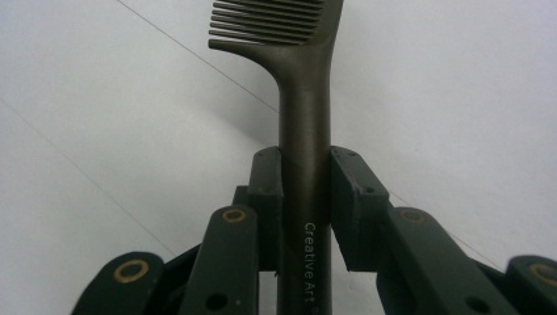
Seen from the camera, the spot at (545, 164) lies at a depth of 5.6 in.
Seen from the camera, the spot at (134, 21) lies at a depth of 7.0 in.
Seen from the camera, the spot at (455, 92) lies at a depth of 6.1 in.
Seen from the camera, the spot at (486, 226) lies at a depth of 5.4 in.
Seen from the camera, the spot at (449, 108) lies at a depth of 6.0 in.
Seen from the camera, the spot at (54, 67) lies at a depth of 6.8 in.
